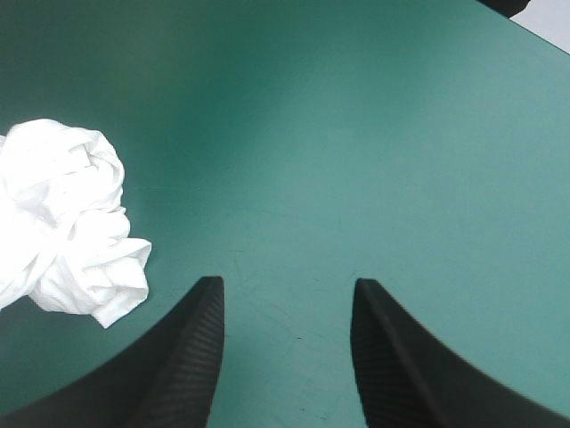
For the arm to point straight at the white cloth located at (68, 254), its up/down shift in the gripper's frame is 11.7 centimeters down.
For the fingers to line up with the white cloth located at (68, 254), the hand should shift 19.3 centimeters to the left.
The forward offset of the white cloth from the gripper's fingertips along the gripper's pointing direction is 24.5 centimeters.
